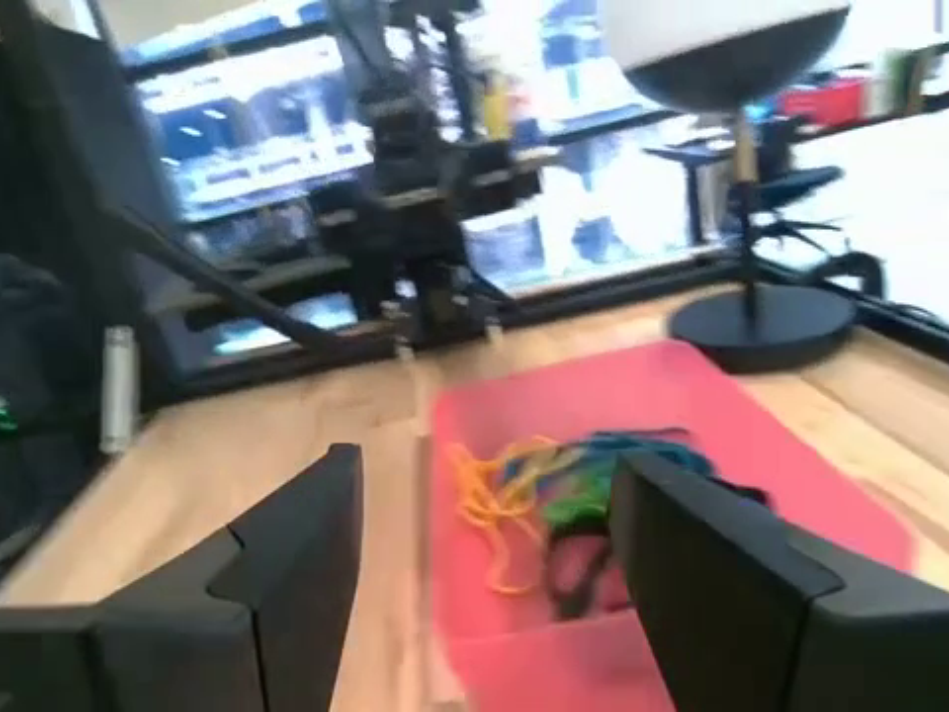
What's the sideways correction so the jaws line up with the pink bin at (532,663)? I need it in meters. Reply in plain English.
Maybe 0.026 m right.
For the pink bin, give the up-or-down offset from the gripper's boresight in the wrist image. I need it in meters. Reply in plain English.
Around 0.133 m down, I think.
What's the approach-axis offset to the pink bin from the fingertips? I need it in meters. Reply in plain English.
Approximately 0.086 m.
